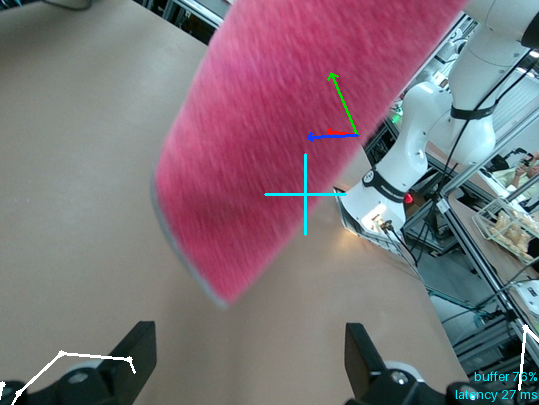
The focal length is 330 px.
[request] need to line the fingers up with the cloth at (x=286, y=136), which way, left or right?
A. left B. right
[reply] B.
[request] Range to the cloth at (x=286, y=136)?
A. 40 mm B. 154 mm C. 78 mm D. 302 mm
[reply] B.
